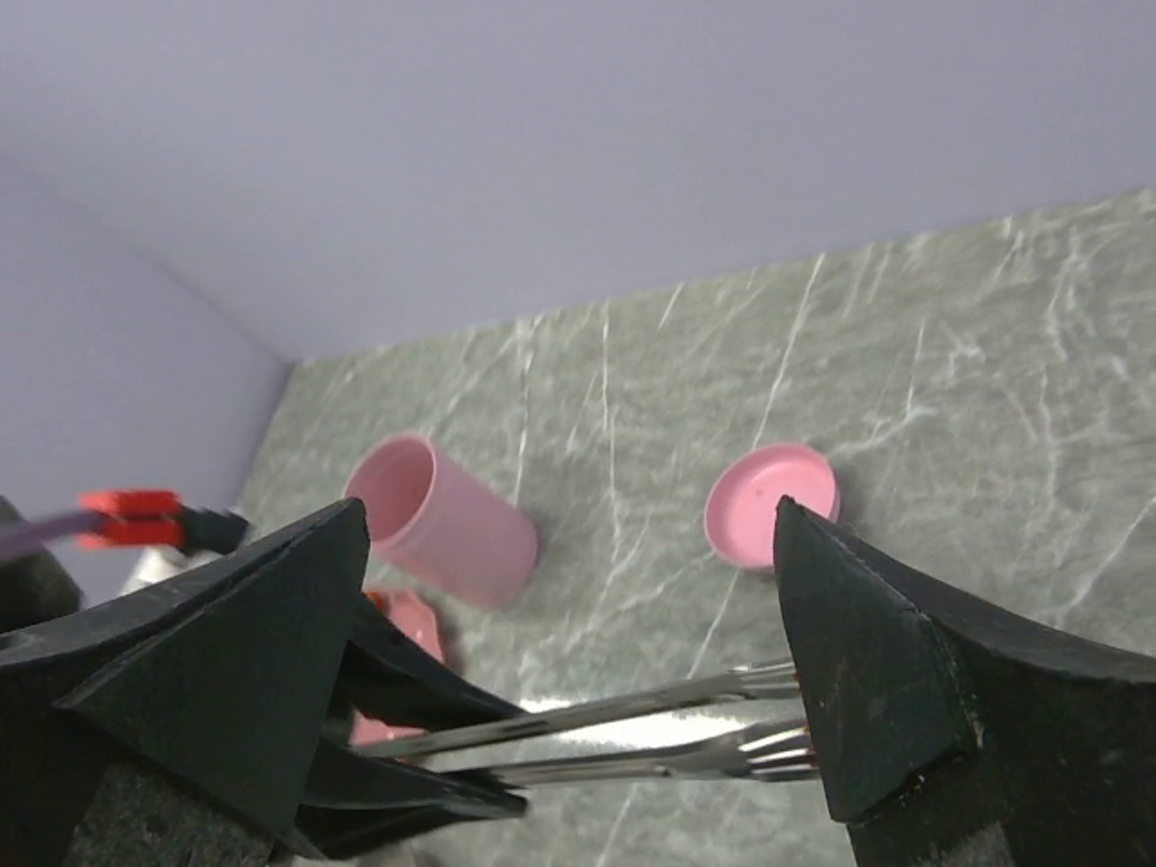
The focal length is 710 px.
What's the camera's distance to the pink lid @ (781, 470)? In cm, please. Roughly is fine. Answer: The camera is 60 cm from the pink lid @ (781, 470).
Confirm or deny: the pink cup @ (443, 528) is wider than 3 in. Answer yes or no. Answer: Yes
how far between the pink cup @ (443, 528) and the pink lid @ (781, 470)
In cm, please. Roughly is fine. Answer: roughly 28 cm
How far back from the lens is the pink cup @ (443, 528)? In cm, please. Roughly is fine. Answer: The depth is 58 cm.
